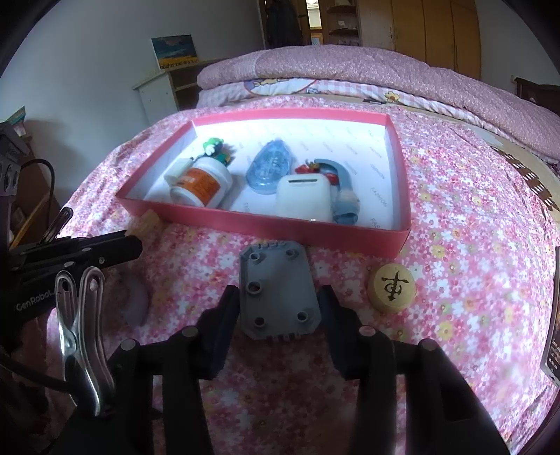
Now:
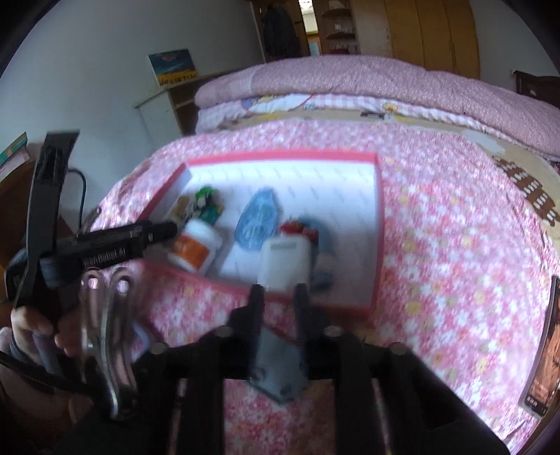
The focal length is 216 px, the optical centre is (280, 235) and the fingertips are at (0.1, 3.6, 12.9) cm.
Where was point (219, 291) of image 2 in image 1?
[227, 232]
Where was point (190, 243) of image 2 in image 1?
[199, 175]
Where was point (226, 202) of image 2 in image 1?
[235, 154]
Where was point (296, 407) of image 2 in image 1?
[322, 365]
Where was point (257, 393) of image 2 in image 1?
[270, 348]
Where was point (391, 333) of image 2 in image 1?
[420, 274]
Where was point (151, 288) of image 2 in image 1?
[147, 236]
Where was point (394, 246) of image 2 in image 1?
[410, 194]
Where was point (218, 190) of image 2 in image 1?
[226, 144]
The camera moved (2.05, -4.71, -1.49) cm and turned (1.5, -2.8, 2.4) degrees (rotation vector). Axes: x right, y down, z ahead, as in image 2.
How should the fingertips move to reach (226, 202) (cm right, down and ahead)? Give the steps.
In image 1: (235, 154)
Lens distortion: too large to triangulate
Estimated depth ≈ 25.7 cm
Right of the camera ≈ -6.6 cm
Down from the camera ≈ -4.1 cm
Offset = (right, down, depth) - fingertips = (-6.6, -4.1, 25.7) - (0.1, 3.6, 12.9) = (-6.7, -7.7, 12.8) cm
Between the fingers? no
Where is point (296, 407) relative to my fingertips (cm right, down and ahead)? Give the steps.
In image 1: (322, 365)
Lens distortion: significant, but it mostly cancels in the depth
With the camera's turn undone = (322, 365) rotated by (-1.5, 2.8, -2.4) degrees = (340, 372)
Parallax in x = 340 - 296 = 44 px
Pixels from centre = 340 - 280 = 60 px
Depth = (focal length × move right - pixels from centre × move ahead) / parallax = (216 × 2.05 - 60 × (-1.49)) / 44 = (442.8 - (-89.4)) / 44 = 532.2 / 44 = 12.1 cm
Right of the camera ≈ 1.2 cm
Down from the camera ≈ 12.6 cm
Offset = (right, down, depth) - fingertips = (1.2, 12.6, 12.1) - (0.1, 3.6, 12.9) = (1.1, 9.0, -0.8) cm
Between the fingers? no
